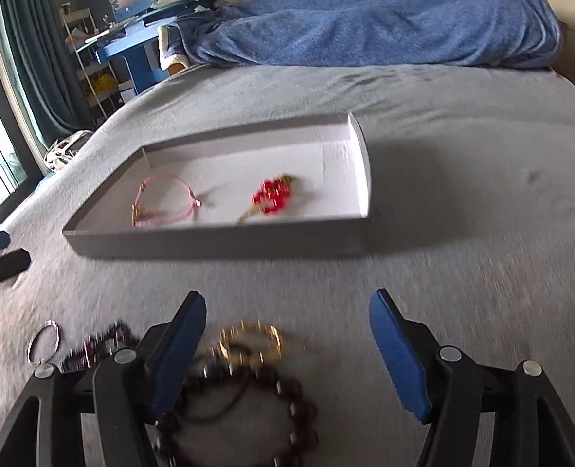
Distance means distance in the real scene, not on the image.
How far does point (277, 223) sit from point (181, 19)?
112.5 centimetres

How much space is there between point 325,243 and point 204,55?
0.971 m

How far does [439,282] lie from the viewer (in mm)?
178

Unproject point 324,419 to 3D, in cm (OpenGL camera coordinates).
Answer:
(1.9, -9.4, -13.0)

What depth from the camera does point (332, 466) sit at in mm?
109

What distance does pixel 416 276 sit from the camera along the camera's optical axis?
0.612 feet

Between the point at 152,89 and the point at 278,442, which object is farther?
the point at 152,89

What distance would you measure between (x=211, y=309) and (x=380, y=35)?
0.873 metres

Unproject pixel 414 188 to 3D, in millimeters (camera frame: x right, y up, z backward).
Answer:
(118, 42, -259)

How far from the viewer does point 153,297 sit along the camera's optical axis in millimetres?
212

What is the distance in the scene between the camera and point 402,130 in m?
0.357

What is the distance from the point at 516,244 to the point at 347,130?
0.225 meters

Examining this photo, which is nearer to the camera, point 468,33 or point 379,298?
point 379,298

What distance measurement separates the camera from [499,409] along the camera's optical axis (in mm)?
57

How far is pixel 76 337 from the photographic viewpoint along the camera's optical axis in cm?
18.8

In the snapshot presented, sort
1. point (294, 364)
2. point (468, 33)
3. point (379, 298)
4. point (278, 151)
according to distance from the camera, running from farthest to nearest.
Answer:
point (468, 33)
point (278, 151)
point (294, 364)
point (379, 298)

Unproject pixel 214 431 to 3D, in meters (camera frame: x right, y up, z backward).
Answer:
(-0.038, -0.106, -0.131)

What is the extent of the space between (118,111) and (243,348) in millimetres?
741

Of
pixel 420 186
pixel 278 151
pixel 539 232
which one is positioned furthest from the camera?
pixel 278 151

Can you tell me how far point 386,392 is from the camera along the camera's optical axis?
134mm

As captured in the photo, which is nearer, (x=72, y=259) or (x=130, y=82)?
(x=72, y=259)

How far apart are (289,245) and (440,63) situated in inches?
31.44

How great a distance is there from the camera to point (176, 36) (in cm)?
84.7
